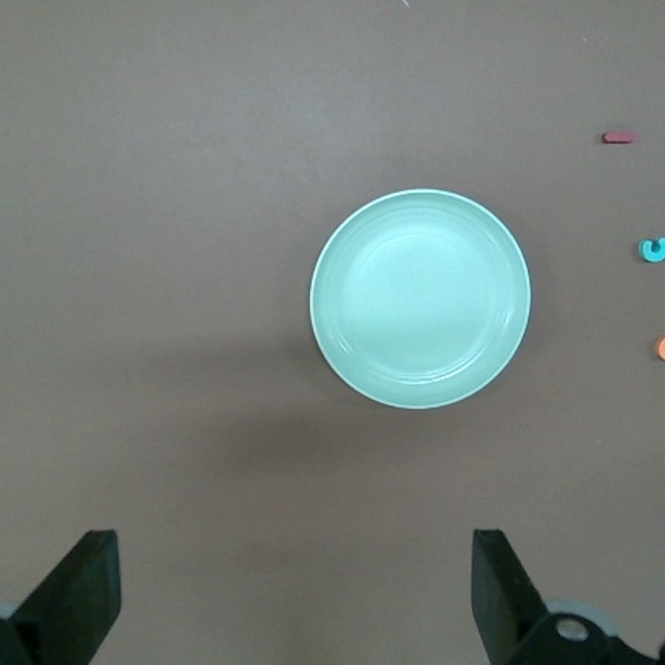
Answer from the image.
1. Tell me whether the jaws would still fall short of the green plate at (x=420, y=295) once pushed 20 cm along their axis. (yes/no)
Yes.
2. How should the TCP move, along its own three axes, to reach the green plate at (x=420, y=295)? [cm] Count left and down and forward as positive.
[-8.8, -4.8, 39.4]
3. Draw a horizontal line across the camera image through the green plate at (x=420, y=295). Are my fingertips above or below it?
Below.
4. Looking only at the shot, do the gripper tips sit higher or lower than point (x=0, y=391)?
Lower.
